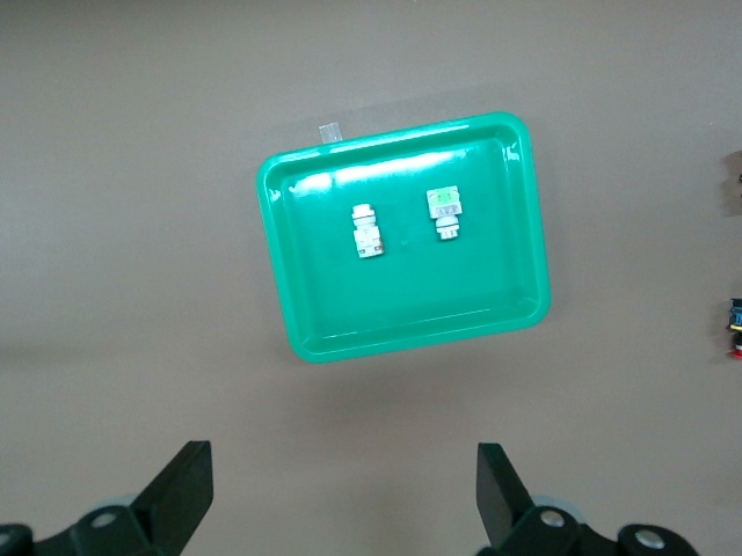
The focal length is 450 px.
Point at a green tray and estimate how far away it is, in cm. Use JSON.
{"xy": [429, 292], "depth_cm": 58.5}
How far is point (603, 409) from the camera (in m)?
0.604
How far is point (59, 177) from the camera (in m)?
0.571
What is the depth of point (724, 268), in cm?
57.5
